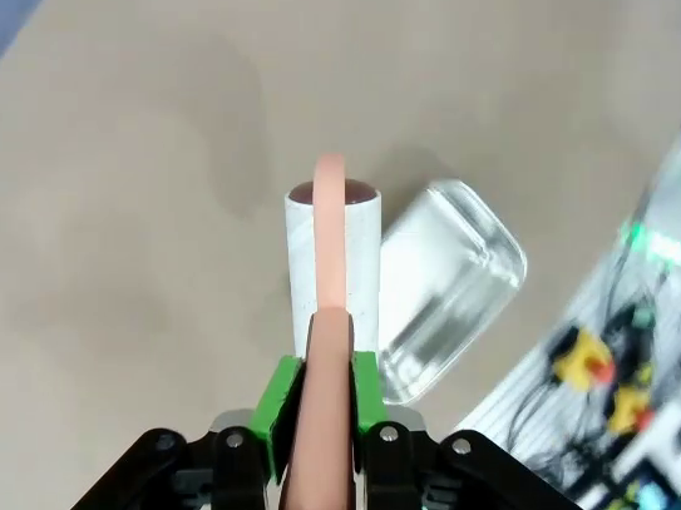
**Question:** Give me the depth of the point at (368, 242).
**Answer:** 19.3 centimeters

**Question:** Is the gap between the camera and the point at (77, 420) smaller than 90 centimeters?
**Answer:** Yes

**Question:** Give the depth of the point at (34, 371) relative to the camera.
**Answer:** 36.7 centimeters

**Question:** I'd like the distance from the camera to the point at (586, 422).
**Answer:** 76.9 centimeters

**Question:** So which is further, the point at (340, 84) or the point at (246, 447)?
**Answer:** The point at (340, 84)

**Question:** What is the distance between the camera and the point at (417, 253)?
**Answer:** 37.3 centimeters

